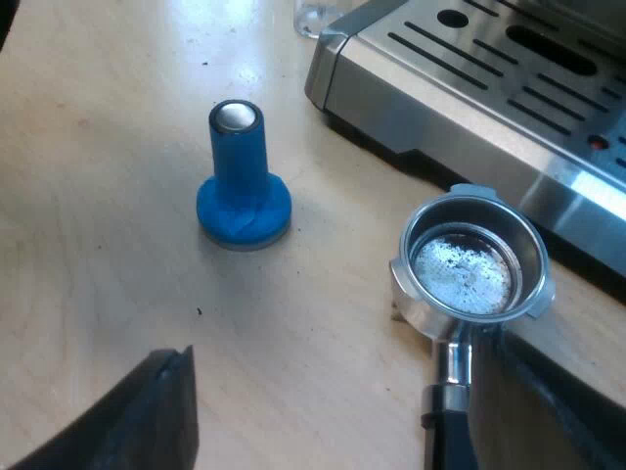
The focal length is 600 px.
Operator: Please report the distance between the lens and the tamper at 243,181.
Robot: around 28.8cm
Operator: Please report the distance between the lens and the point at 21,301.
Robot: around 28.8cm
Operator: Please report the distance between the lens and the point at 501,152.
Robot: around 29.7cm
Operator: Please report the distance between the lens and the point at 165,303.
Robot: around 29.2cm
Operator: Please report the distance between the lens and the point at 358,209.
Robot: around 33.5cm
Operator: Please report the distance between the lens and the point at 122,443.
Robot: around 7.9cm
